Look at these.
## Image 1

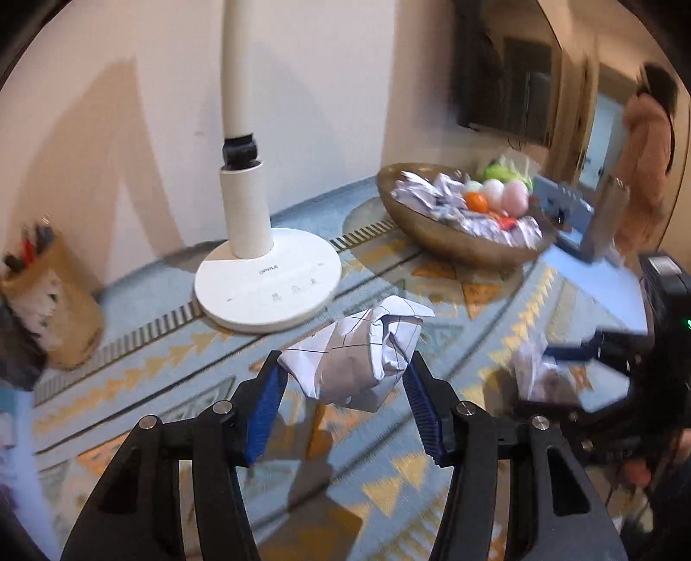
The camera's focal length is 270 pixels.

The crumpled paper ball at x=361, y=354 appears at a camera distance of 10.0 centimeters.
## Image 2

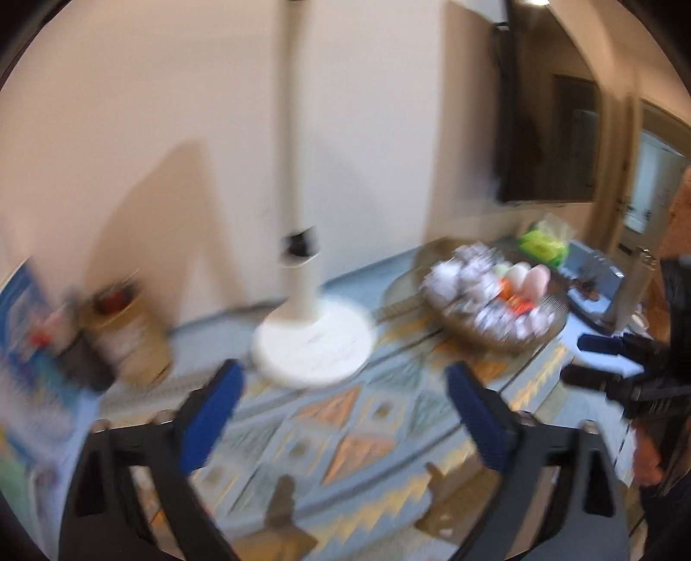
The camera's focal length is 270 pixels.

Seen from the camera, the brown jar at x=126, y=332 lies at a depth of 22.3 centimeters.
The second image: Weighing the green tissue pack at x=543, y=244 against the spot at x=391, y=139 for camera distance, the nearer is the spot at x=391, y=139.
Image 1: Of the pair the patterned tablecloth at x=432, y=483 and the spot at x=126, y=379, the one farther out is the spot at x=126, y=379.
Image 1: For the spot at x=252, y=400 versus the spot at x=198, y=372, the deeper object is the spot at x=198, y=372.
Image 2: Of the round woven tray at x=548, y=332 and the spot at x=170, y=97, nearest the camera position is the spot at x=170, y=97.
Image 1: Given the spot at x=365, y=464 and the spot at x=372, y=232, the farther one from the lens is the spot at x=372, y=232.
